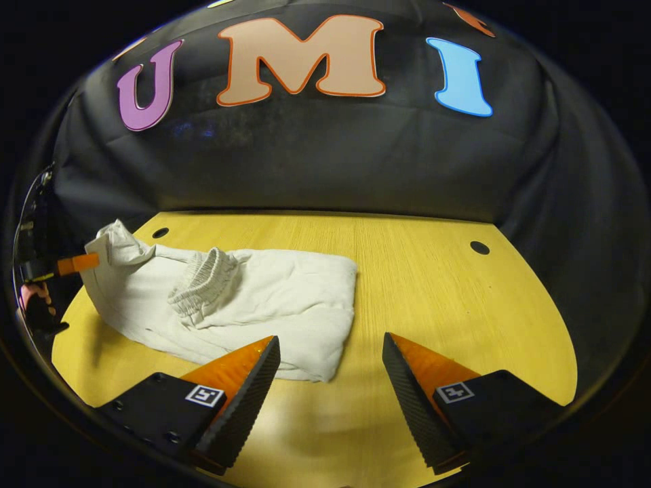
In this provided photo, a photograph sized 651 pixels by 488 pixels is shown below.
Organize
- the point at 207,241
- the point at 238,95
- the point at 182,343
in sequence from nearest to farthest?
the point at 182,343, the point at 238,95, the point at 207,241

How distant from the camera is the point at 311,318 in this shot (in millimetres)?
269

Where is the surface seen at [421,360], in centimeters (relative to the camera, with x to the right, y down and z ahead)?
(5.4, 7.4, 9.8)

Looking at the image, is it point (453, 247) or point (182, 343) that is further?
point (453, 247)

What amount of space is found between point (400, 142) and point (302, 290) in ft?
1.336

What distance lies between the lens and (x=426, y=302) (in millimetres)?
323

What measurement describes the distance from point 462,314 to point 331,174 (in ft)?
1.428

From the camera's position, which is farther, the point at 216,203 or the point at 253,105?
the point at 216,203

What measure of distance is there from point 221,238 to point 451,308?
1.720ft

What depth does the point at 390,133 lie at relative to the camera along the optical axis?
1.341ft

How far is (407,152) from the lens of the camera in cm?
43.1

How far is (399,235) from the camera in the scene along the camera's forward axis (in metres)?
0.490

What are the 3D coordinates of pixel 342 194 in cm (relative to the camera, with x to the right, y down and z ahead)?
(4.1, -14.0, 53.0)

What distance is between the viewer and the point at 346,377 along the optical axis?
0.224 m

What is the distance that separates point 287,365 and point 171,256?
395 millimetres

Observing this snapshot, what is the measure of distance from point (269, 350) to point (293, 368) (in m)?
0.141

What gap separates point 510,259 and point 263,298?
0.568 m

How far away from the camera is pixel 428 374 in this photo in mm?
82

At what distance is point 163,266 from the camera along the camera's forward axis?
1.305ft

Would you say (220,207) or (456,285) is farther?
(220,207)

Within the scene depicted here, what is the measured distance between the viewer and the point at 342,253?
443 millimetres

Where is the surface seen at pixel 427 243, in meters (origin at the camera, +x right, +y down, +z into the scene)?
(0.234, -0.002, 0.461)

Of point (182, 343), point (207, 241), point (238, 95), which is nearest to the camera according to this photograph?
point (182, 343)
